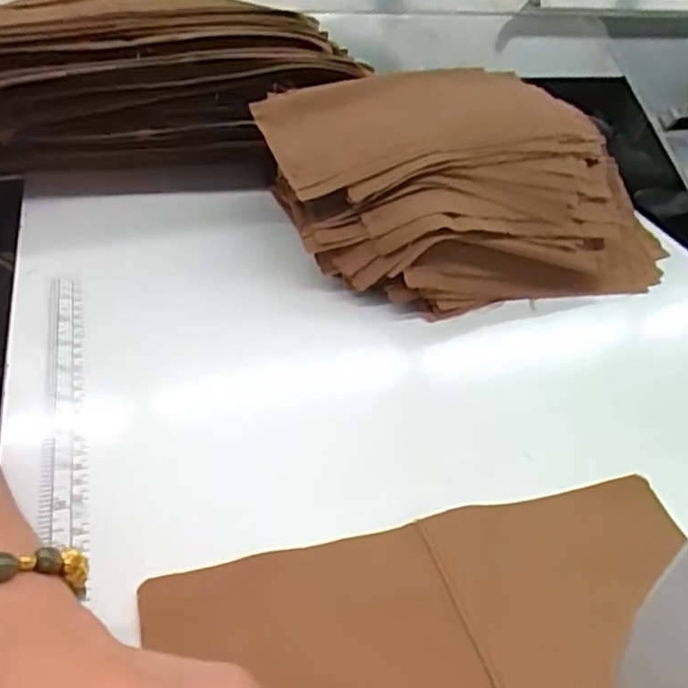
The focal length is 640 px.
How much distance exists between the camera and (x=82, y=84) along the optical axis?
491 mm

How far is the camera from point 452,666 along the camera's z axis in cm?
25.1

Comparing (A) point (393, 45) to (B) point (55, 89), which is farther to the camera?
(A) point (393, 45)

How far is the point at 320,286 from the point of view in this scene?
0.46m

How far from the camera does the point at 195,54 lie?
51.7cm

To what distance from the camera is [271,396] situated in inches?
19.19

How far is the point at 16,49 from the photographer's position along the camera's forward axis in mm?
477

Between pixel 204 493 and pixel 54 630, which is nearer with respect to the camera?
pixel 54 630

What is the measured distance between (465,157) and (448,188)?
0.03 meters

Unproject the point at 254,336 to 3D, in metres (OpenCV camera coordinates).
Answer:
(-0.066, -0.006, 0.471)

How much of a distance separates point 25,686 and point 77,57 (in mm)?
455

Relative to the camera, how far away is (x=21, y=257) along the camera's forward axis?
1.462ft

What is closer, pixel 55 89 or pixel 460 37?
pixel 55 89

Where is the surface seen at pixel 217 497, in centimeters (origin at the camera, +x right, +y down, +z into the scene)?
(-10.2, 12.4, 50.7)

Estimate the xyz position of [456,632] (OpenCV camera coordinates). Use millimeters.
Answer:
(46, 117, 258)

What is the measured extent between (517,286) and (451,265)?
6.0 cm

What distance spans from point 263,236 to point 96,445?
0.685 ft

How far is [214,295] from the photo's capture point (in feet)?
1.53

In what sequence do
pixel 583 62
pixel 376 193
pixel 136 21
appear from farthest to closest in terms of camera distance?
pixel 583 62
pixel 136 21
pixel 376 193

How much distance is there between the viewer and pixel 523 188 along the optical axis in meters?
0.47

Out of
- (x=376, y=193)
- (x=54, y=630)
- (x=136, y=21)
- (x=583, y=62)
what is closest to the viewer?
(x=54, y=630)

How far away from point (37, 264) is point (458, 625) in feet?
1.19

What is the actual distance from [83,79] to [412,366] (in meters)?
0.33
